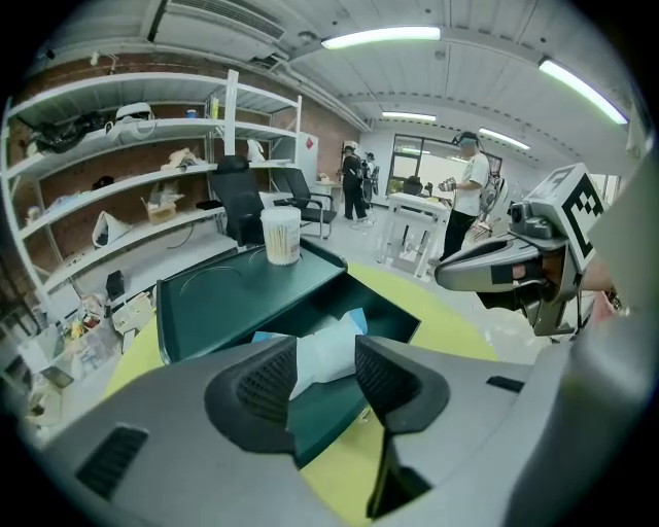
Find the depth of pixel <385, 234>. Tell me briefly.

The z-distance from the camera to pixel <385, 234> is 1.85 meters.

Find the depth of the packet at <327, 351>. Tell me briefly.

The z-distance from the camera to the packet at <327, 351> is 0.17 meters.

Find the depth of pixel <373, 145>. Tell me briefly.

The z-distance from the camera to pixel <373, 145> is 5.12 meters.

